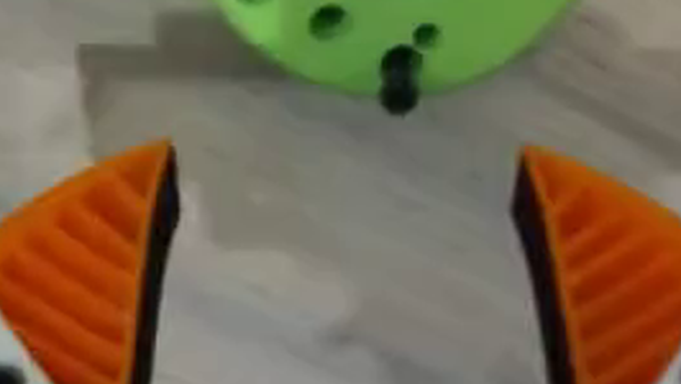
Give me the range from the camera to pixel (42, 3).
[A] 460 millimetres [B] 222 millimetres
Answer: [B] 222 millimetres
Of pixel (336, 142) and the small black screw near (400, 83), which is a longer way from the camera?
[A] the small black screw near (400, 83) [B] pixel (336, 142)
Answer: [B] pixel (336, 142)
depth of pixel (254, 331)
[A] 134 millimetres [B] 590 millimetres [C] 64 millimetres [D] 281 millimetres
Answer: [D] 281 millimetres
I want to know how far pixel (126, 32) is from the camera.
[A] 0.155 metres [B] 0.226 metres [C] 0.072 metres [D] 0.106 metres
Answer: [B] 0.226 metres
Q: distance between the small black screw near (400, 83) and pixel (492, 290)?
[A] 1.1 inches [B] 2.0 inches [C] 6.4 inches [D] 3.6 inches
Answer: [D] 3.6 inches
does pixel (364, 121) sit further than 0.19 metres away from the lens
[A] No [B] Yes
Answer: [B] Yes
